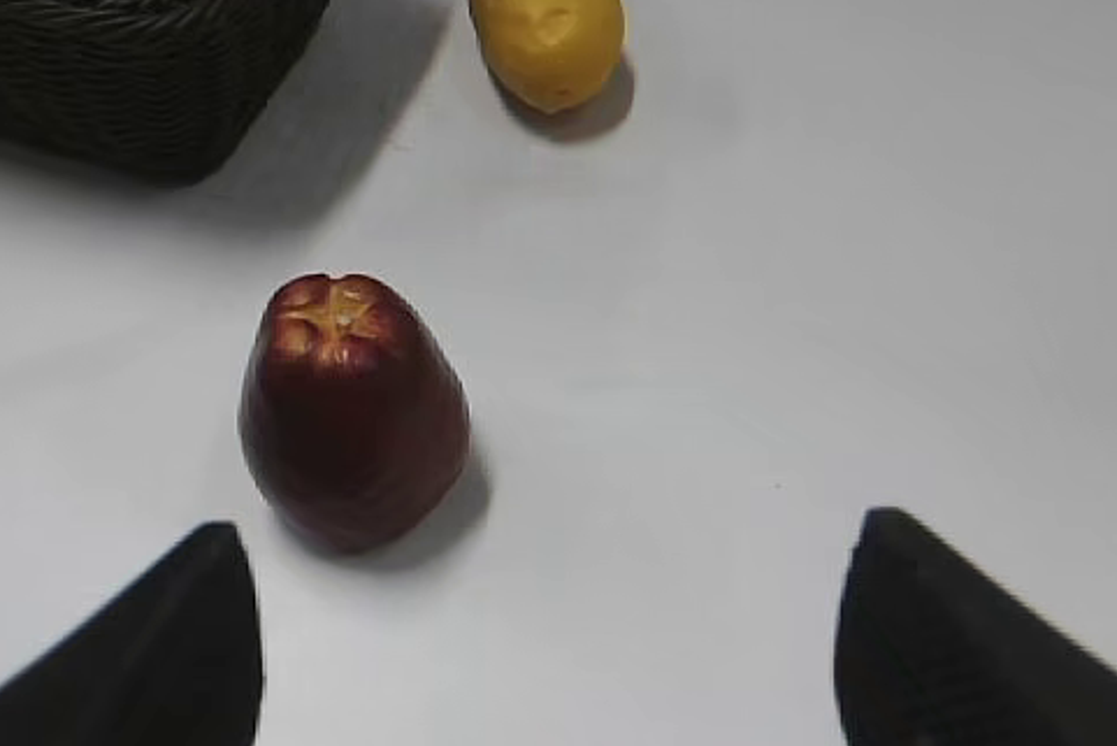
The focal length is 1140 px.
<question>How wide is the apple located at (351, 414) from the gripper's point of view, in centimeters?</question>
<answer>Approximately 6.8 cm.</answer>
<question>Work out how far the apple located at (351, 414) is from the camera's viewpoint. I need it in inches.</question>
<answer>Approximately 12.8 in.</answer>
